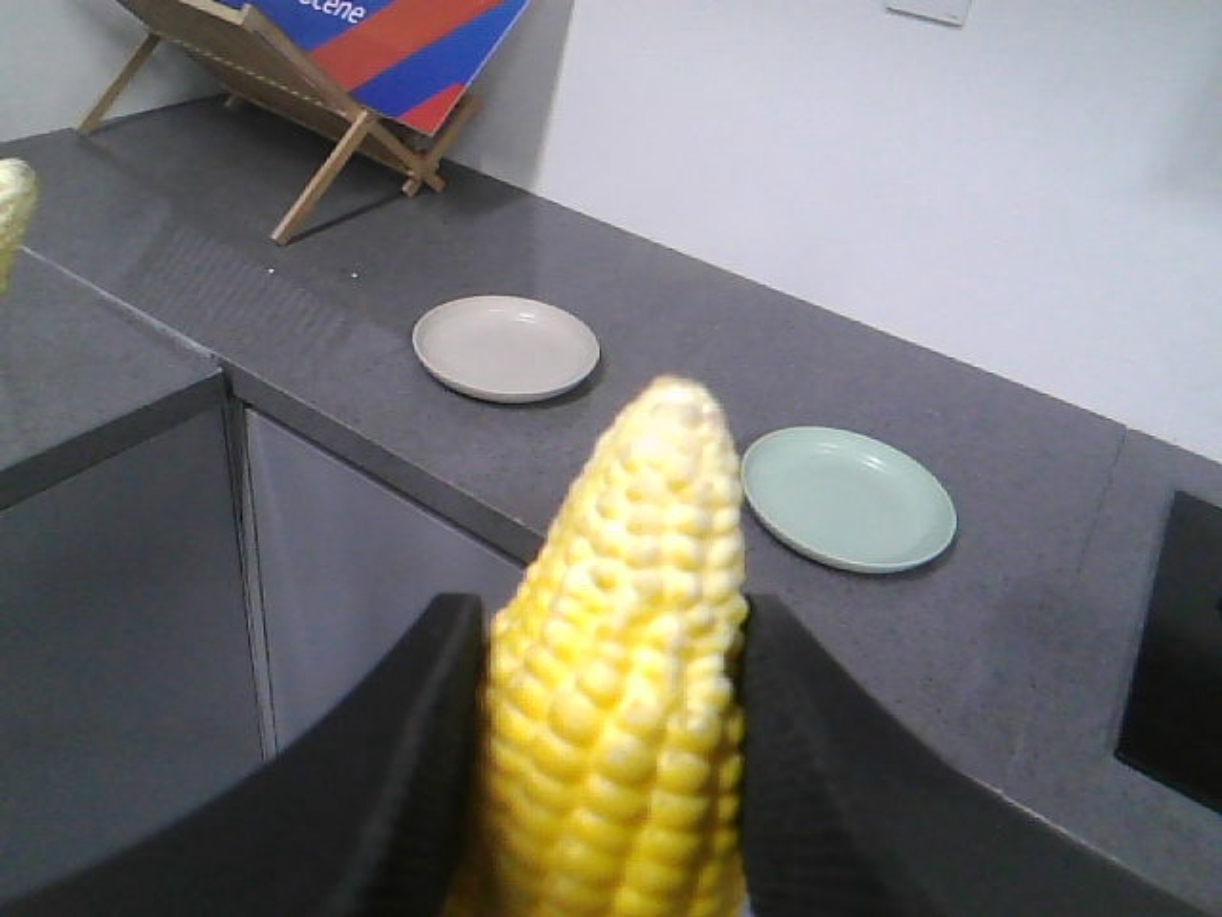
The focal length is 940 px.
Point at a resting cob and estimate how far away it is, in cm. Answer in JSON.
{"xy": [604, 801], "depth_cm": 9.8}
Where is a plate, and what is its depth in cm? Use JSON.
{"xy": [499, 348], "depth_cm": 103.1}
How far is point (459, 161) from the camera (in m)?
1.434
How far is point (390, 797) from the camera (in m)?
0.076
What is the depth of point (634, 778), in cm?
9.8
